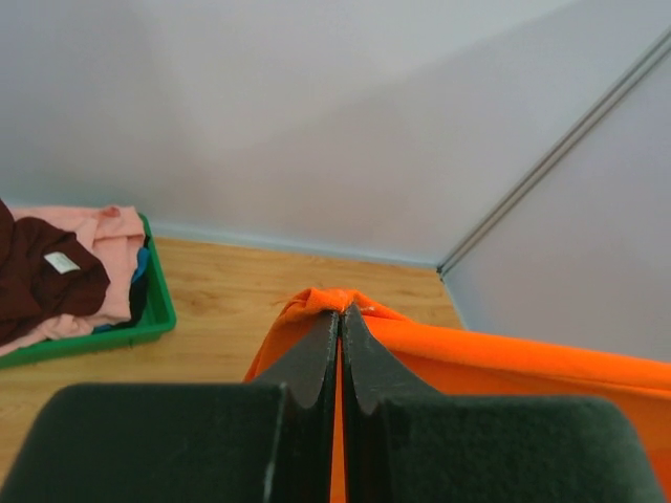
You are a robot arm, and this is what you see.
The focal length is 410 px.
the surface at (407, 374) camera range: 8 cm
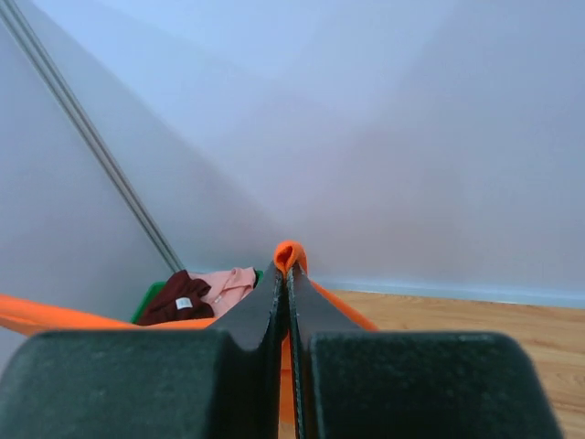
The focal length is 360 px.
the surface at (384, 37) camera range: 54 cm
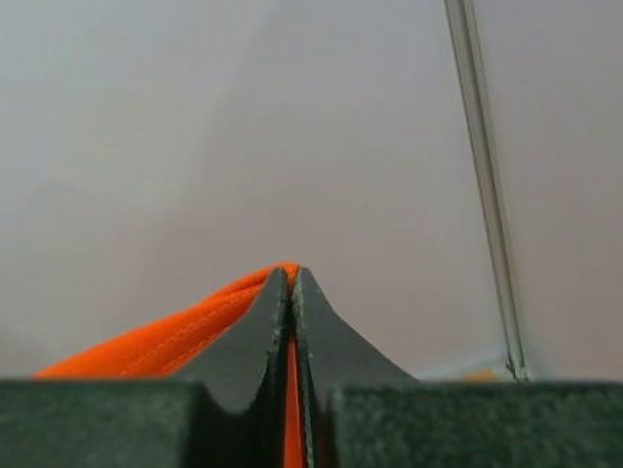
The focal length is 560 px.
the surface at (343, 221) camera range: 89 cm
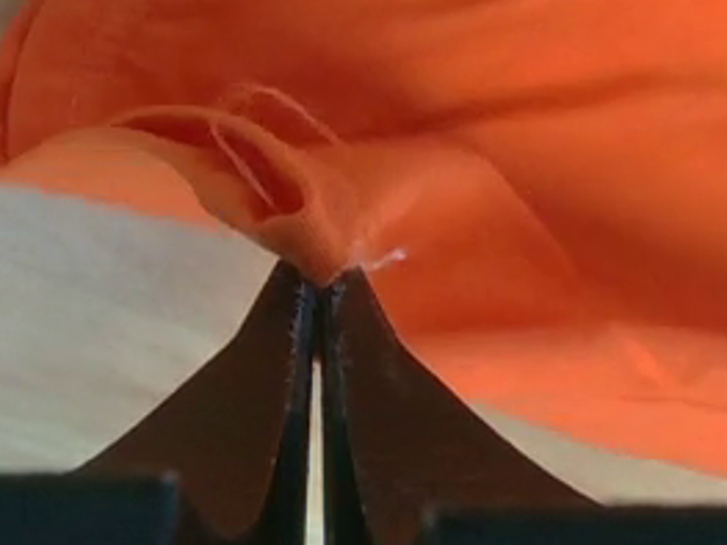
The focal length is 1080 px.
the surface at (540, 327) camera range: 27 cm
